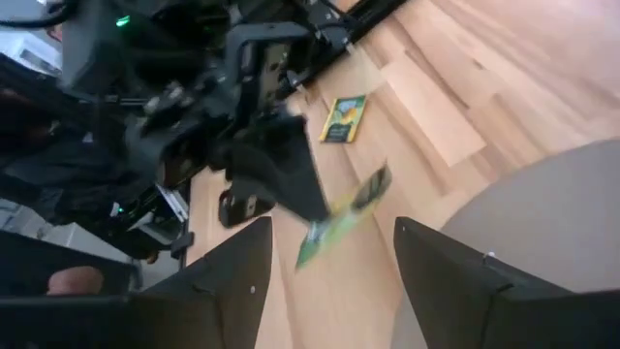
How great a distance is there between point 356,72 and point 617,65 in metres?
0.298

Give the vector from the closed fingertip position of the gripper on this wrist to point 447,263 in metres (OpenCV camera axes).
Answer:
(0.023, 0.002, -0.034)

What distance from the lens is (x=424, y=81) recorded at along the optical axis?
1.301ft

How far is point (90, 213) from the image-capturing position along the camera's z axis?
69.8cm

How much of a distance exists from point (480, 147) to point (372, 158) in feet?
0.399

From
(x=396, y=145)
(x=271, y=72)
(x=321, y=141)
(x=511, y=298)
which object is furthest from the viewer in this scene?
(x=321, y=141)

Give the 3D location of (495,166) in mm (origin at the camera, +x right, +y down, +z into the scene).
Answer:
(178, -9, 294)

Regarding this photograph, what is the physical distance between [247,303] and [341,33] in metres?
0.523

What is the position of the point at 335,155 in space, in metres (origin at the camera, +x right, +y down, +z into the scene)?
(0.039, -0.028, 0.433)

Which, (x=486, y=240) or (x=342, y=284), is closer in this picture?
(x=486, y=240)

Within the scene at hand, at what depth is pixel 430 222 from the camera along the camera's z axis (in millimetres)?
308

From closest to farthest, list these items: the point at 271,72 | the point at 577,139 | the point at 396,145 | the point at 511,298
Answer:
the point at 511,298
the point at 271,72
the point at 577,139
the point at 396,145

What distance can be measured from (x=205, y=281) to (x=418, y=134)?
0.345m

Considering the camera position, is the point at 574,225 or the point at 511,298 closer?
the point at 511,298

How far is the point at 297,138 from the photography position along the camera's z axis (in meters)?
0.239

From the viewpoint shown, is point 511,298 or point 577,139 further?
point 577,139

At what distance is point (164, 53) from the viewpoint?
0.235m

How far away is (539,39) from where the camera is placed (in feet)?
1.075

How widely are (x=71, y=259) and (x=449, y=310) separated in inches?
99.38

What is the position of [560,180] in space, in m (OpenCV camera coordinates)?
(0.209, 0.004, 0.257)

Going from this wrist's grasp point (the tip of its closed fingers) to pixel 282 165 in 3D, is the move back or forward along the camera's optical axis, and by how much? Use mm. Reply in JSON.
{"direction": "forward", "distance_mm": 117}

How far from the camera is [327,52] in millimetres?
528

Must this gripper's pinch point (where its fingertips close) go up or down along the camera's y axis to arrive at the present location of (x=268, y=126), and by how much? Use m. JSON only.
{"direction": "up", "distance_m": 0.053}

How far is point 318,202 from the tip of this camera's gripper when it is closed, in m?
0.108

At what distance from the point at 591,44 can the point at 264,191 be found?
332mm

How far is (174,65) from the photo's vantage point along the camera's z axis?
0.796ft

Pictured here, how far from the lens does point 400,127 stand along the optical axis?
0.386m
